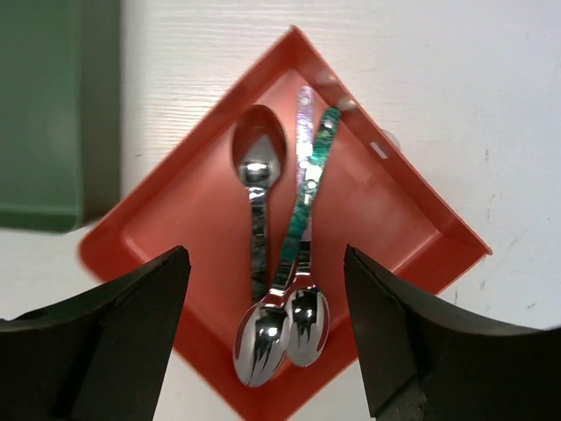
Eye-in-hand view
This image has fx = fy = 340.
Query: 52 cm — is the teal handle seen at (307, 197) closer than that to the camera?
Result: Yep
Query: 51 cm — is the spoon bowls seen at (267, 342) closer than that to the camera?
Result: Yep
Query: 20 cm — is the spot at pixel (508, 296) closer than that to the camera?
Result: Nope
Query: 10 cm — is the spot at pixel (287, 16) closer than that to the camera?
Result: Nope
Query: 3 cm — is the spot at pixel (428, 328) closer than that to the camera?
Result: Nope
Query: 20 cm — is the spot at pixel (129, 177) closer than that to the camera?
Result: Nope
